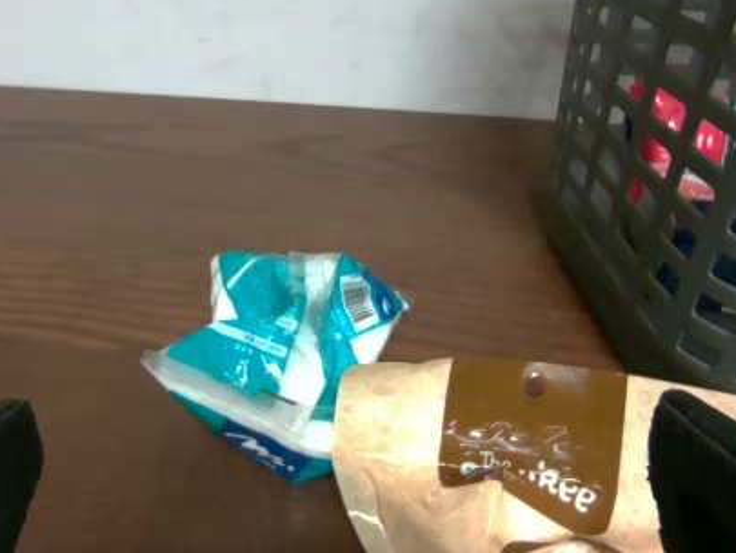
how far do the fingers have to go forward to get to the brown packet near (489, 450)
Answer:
Approximately 9.6 centimeters
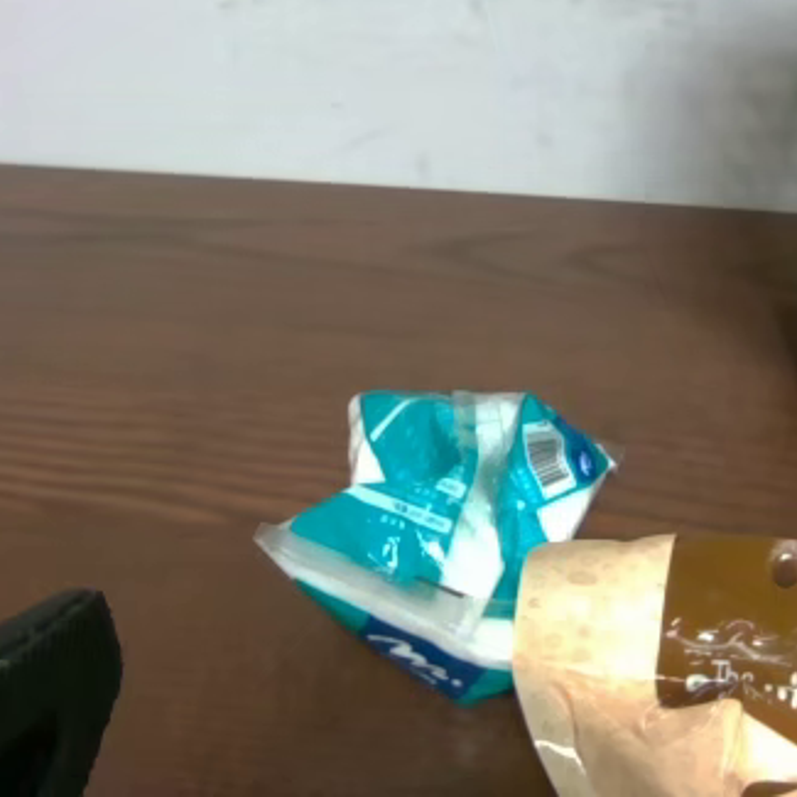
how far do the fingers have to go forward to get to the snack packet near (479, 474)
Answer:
Approximately 15.5 centimeters
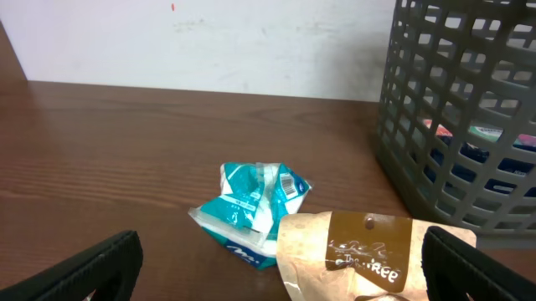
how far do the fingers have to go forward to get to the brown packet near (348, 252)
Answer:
Approximately 9.7 centimeters
